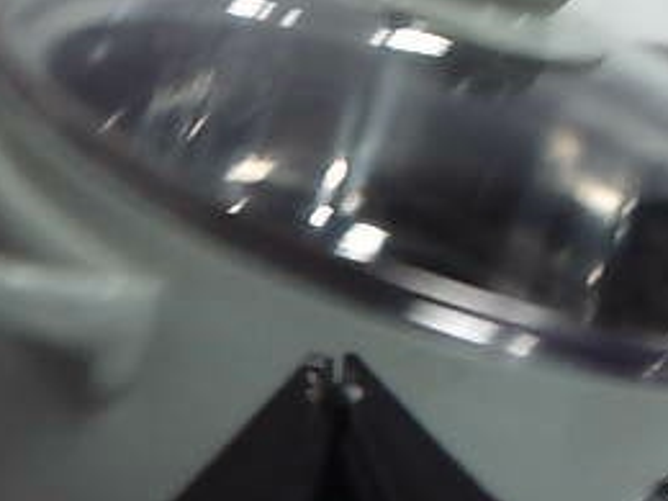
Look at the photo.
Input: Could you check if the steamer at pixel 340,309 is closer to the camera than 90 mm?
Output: Nope
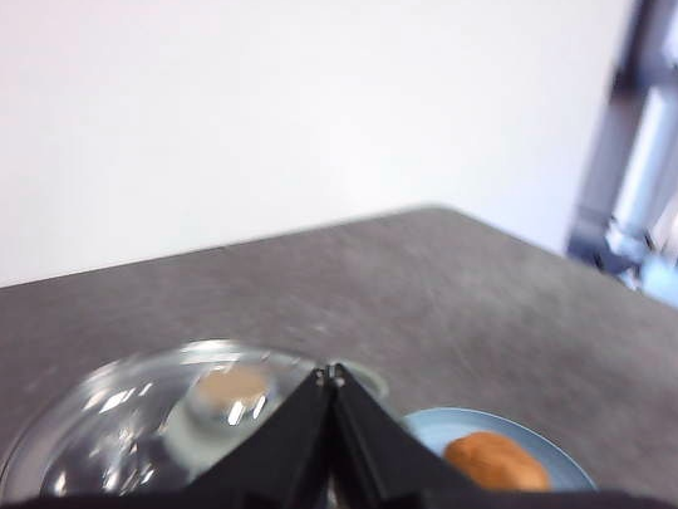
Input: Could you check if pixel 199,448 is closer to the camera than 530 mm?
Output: Yep
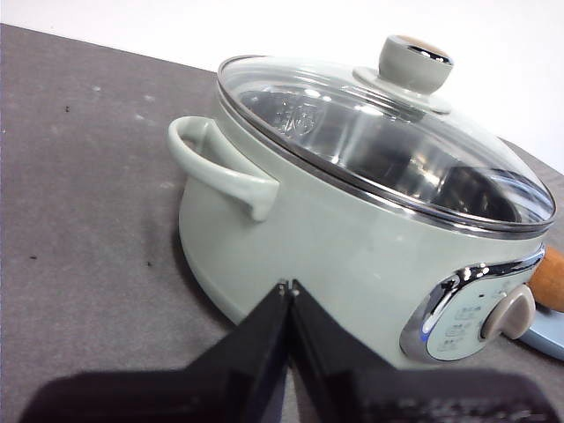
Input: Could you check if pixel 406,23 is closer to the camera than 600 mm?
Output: Nope
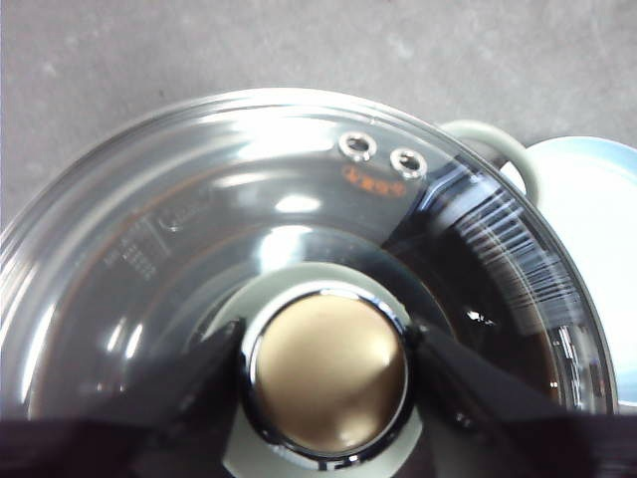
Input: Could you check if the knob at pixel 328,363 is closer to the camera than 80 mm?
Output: Nope
